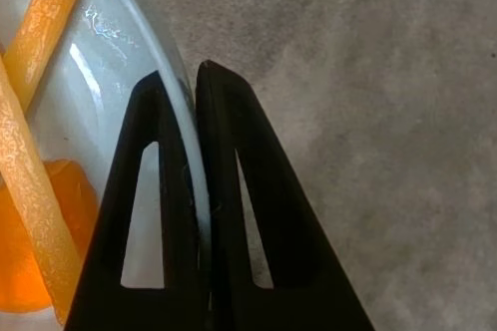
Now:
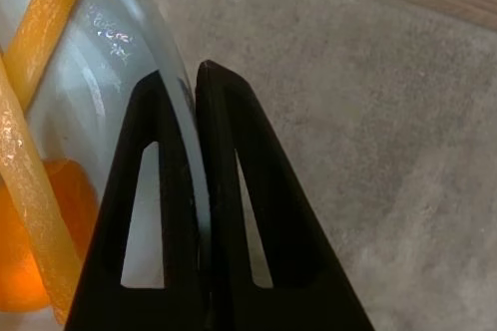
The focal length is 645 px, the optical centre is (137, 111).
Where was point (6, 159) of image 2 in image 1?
moved
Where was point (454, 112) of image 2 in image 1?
out of view
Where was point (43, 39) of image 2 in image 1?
moved
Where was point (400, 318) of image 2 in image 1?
[325, 117]
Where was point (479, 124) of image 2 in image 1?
out of view
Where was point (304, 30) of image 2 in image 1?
out of view
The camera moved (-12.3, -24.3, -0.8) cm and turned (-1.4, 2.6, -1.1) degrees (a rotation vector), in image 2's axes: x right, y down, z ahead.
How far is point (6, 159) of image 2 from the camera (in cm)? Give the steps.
Same point in image 1: it moved, so can't triangulate
Estimated depth ≈ 12.3 cm
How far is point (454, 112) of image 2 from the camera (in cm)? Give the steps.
Same point in image 1: out of view, so can't triangulate
Estimated depth ≈ 68.5 cm
